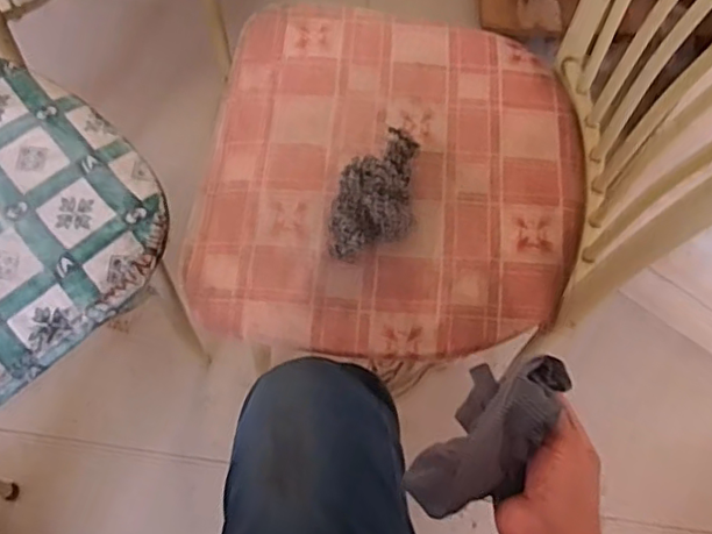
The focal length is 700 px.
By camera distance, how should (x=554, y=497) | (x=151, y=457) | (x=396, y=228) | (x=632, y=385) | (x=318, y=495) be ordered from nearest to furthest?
(x=554, y=497)
(x=318, y=495)
(x=396, y=228)
(x=151, y=457)
(x=632, y=385)

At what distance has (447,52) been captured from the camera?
737 millimetres

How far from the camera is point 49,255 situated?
626 millimetres

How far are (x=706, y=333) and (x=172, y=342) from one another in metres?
0.80

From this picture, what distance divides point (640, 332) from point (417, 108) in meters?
0.61

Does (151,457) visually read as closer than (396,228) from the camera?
No

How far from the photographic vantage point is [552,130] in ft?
2.30

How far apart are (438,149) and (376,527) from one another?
352mm

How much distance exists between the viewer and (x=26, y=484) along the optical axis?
3.137 feet

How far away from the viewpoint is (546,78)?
740 mm

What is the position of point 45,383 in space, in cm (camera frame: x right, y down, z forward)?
(-45.9, 17.2, 101.2)

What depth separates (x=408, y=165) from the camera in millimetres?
638

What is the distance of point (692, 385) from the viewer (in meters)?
1.07

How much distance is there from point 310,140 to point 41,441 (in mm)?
634

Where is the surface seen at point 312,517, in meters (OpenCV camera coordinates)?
(-0.033, 0.189, 0.525)

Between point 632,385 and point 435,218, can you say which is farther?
point 632,385

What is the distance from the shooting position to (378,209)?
601 millimetres

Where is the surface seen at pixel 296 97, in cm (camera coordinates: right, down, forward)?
(-6.1, -17.2, 70.3)

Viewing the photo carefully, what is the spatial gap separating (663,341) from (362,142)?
0.66 metres

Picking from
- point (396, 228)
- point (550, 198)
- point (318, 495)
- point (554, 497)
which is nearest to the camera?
point (554, 497)

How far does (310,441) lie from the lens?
0.56 metres

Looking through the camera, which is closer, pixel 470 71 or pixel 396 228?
pixel 396 228

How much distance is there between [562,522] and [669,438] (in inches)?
29.21
